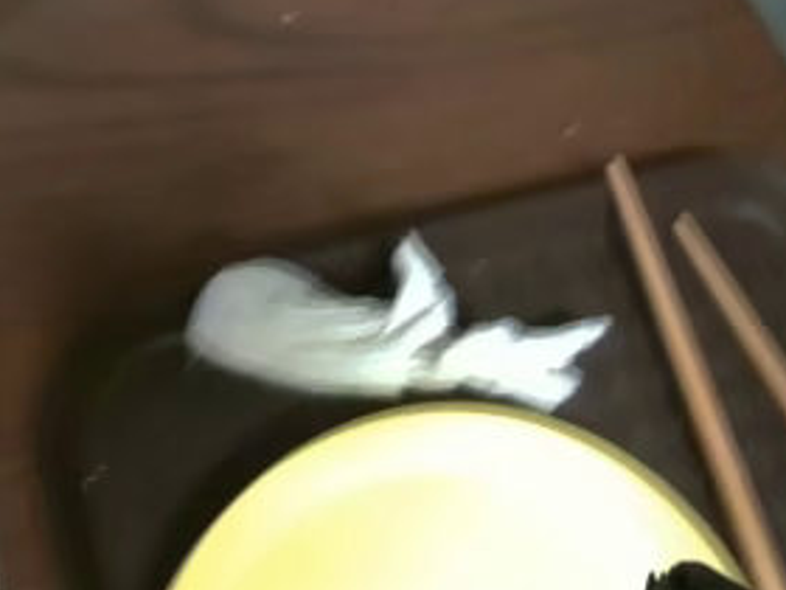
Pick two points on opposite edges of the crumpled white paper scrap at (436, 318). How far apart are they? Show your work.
Actual span ≈ 13.8 cm
Edges: (195, 301), (606, 330)
Span in the image = √((606 − 195)² + (330 − 301)²) = 412 px
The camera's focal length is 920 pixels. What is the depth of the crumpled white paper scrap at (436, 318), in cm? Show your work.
Distance from the camera = focal length × actual span / span in the image = 920 × 13.8 / 412 = 30.8 cm
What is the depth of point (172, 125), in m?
0.324
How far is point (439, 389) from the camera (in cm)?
29.5
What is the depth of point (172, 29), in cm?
33.9
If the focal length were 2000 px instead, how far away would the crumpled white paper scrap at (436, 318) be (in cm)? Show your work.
Distance from the camera = focal length × actual span / span in the image = 2000 × 13.8 / 412 = 67.0 cm
